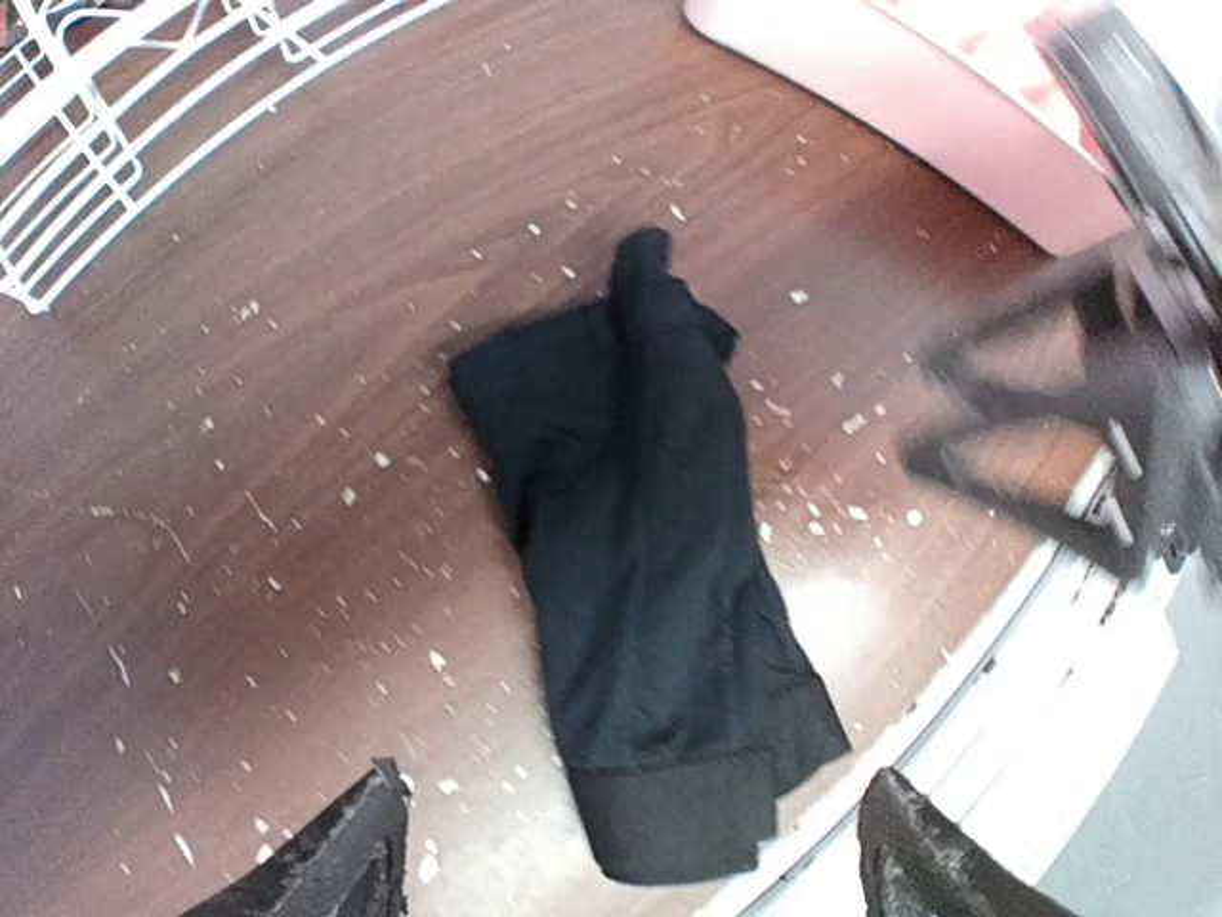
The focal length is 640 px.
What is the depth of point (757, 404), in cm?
27.2
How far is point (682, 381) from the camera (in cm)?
23.0
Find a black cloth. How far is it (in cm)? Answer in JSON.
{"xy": [690, 705], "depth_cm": 21.4}
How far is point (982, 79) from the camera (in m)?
0.243
